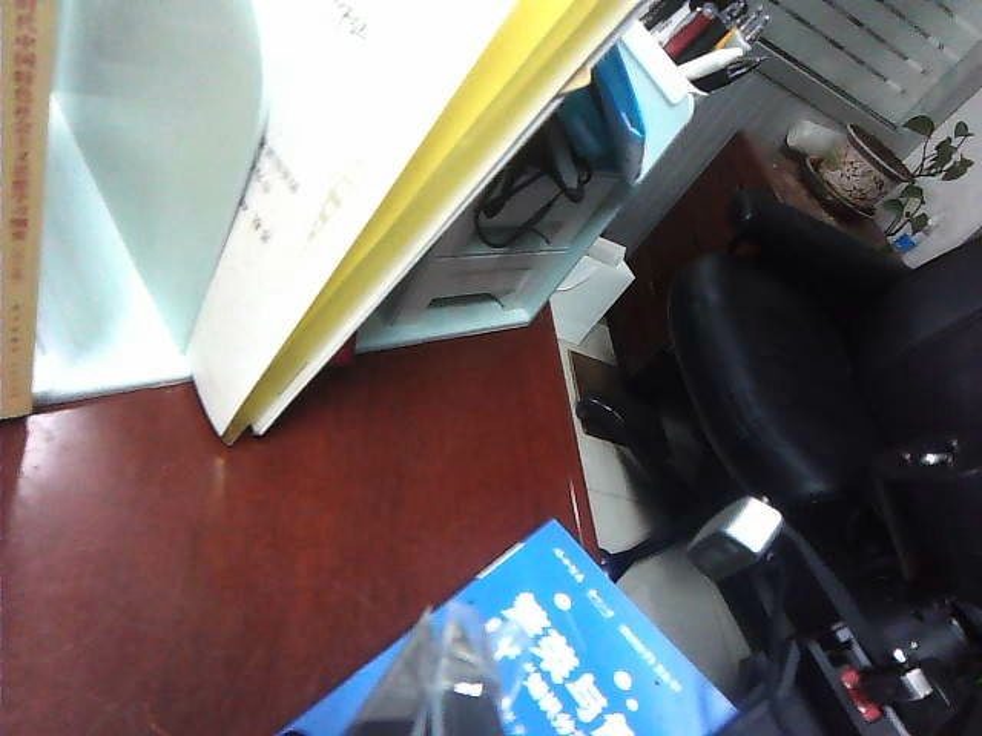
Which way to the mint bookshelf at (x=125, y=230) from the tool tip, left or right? left
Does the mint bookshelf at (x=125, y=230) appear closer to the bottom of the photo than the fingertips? no
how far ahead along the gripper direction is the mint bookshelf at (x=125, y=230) 27.6 cm
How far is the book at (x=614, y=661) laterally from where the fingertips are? 6.0 cm right
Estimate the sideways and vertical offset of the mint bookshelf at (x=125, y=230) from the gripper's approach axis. 18.4 cm left, 3.0 cm down
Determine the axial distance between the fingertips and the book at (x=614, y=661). 15.8 cm
